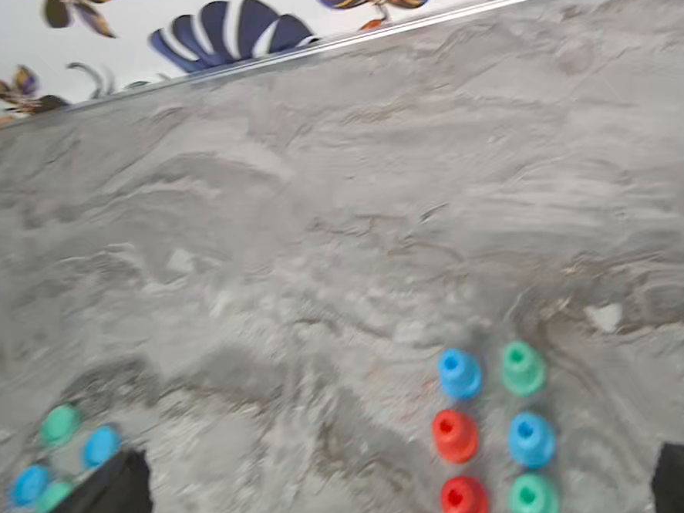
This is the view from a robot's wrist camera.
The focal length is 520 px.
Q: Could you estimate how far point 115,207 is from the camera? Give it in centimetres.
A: Somewhere near 57.5 cm.
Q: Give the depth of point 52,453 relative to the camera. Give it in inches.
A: Looks like 17.7 in.
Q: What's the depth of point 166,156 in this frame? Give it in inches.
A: The camera is 23.1 in from point 166,156.
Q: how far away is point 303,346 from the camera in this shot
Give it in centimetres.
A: Point 303,346 sits about 40.5 cm away.
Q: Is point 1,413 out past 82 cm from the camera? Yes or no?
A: no
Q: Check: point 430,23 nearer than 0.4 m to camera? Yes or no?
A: no
